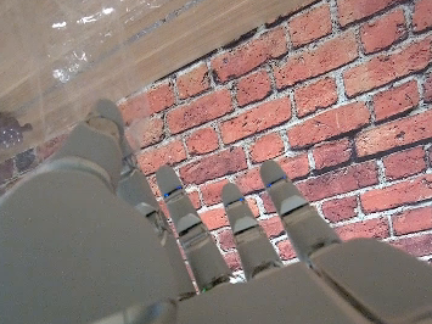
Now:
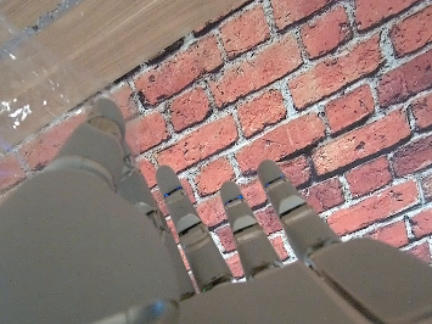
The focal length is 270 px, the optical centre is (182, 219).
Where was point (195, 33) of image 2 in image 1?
[267, 25]
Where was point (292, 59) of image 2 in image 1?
[349, 52]
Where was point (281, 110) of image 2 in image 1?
[333, 96]
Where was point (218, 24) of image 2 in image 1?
[287, 19]
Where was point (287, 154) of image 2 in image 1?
[333, 135]
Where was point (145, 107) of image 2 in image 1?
[216, 84]
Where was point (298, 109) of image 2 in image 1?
[349, 96]
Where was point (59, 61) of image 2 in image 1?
[166, 43]
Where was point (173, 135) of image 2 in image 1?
[236, 109]
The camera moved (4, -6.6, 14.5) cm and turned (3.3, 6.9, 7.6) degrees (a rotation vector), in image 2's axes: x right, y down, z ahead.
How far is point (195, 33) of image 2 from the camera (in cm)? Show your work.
In image 1: (267, 25)
Lens distortion: small, but non-square pixels can throw off triangulation
Estimated depth ≈ 52.2 cm
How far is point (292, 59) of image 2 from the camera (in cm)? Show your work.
In image 1: (349, 52)
Lens distortion: small, but non-square pixels can throw off triangulation
Estimated depth ≈ 52.0 cm
